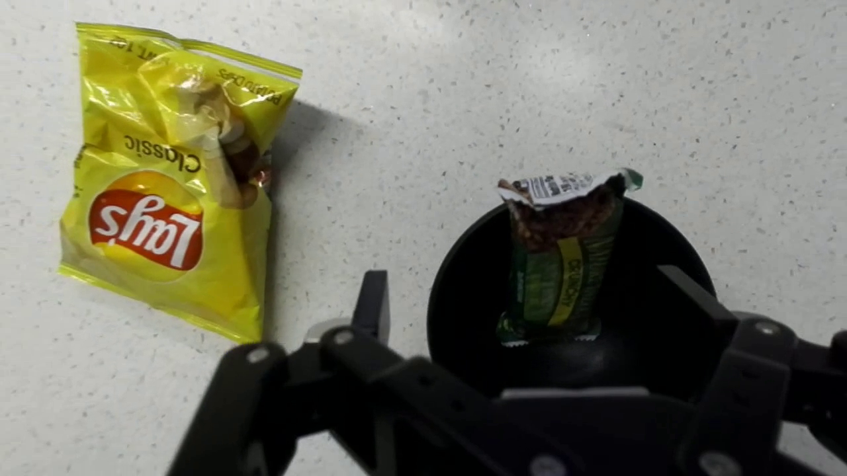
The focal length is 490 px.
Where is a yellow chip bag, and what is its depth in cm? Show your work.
Pixel: (186, 100)
Edges: (150, 304), (190, 40)
Apparent size = √((190 - 150)² + (304 - 40)²) = 267 px
True size ≈ 14.3 cm
Depth = focal length × true size / apparent size = 490 × 14.3 / 267 = 26.2 cm
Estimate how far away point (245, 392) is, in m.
0.097
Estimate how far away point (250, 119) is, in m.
0.234
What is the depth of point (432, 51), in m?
0.264
